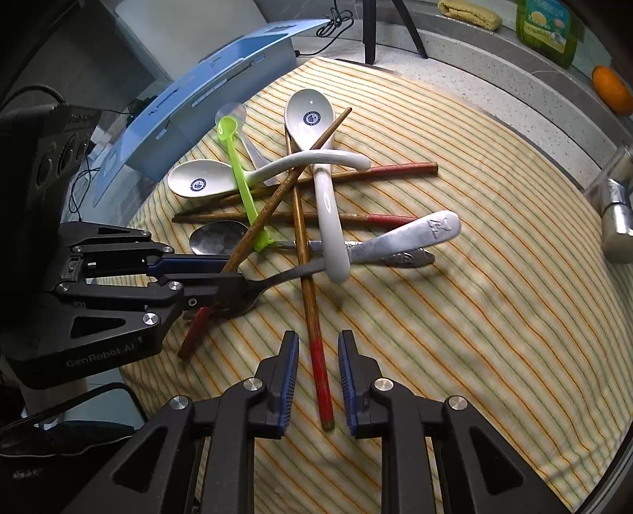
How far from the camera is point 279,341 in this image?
136 millimetres

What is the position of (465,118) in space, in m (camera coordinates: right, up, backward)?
(0.125, 0.132, -0.147)

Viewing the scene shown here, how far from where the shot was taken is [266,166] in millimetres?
159

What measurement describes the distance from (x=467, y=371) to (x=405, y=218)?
0.092 meters

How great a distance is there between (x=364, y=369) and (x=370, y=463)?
0.217ft

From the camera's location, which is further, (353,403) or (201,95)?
(201,95)

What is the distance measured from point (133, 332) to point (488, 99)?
39.5 cm

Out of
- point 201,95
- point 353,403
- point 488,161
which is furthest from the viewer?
point 201,95

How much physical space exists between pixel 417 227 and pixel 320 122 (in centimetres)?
12.3

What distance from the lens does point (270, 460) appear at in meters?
0.112

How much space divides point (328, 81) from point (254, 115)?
8.9 centimetres

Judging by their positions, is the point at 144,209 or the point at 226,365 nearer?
the point at 226,365

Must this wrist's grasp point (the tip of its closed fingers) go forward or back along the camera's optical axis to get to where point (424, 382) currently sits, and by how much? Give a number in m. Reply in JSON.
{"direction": "back", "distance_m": 0.021}

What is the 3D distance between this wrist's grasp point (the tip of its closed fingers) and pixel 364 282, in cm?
4.1

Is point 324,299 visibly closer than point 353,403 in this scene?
No

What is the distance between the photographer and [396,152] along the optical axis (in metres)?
0.154

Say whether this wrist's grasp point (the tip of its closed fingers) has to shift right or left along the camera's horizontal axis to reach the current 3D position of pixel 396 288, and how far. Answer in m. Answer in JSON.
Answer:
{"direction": "right", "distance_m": 0.041}

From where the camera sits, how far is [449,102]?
0.154m

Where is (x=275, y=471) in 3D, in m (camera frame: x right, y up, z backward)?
(-0.025, -0.117, -0.109)

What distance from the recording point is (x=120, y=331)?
7.0cm

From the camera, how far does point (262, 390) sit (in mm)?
76

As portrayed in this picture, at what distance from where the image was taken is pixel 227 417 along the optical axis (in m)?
0.061

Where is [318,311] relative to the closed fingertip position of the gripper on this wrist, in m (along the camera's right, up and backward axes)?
(-0.001, 0.016, -0.006)

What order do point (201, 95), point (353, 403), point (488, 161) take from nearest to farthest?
point (353, 403) < point (488, 161) < point (201, 95)

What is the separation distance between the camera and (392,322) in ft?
0.401

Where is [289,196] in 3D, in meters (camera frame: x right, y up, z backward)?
(-0.020, 0.055, -0.166)

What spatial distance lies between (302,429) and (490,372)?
107 millimetres
